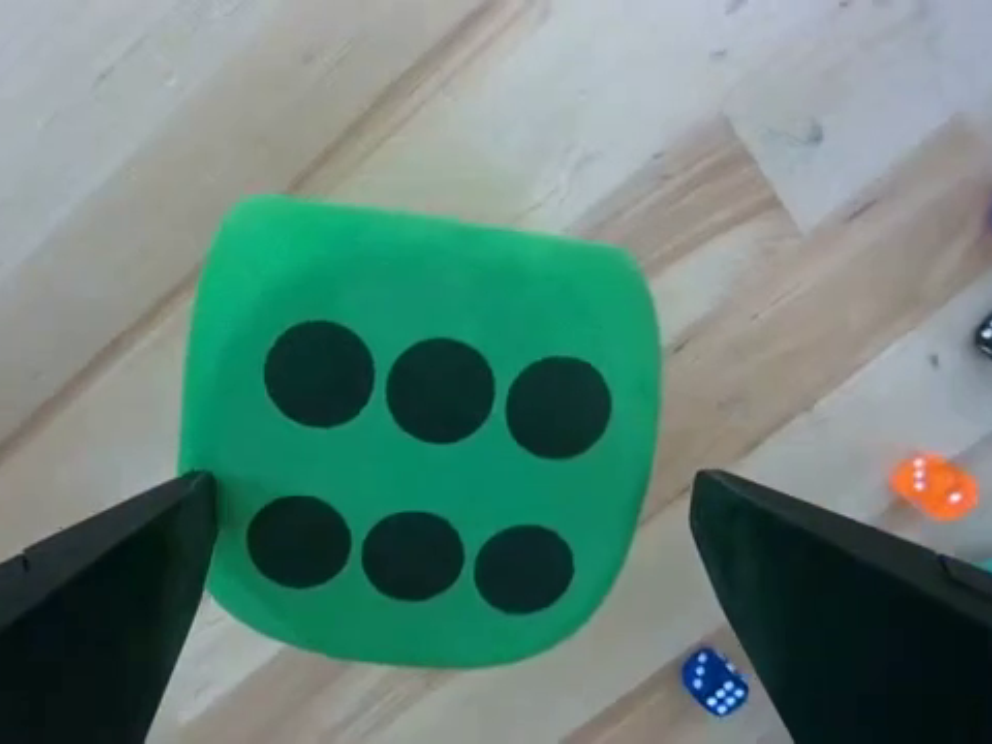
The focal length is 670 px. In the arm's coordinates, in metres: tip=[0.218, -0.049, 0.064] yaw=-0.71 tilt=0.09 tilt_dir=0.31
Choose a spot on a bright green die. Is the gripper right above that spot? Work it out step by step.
Bright green die: pixel (424, 437)
Going straight down, the gripper lands at: (460, 494)
Gap right in the picture: about -0.006 m
Gap up in the picture: about 0.012 m
Picture right, in the arm's axes = (cos(yaw), sin(yaw)) = (cos(-0.71), sin(-0.71)) = (0.758, -0.652)
Picture up, in the arm's axes = (-sin(yaw), cos(yaw)) = (0.652, 0.758)
Move = gap right * picture right + gap up * picture up = -0.006 * (0.758, -0.652) + 0.012 * (0.652, 0.758) = (0.003, 0.013) m
New position = tip + move = (0.218, -0.049) + (0.003, 0.013) = (0.221, -0.036) m
Length of the move = sqrt(0.003^2 + 0.013^2) = 0.013 m
Lined up (within 0.02 m)? 0.013 < 0.02, so yes
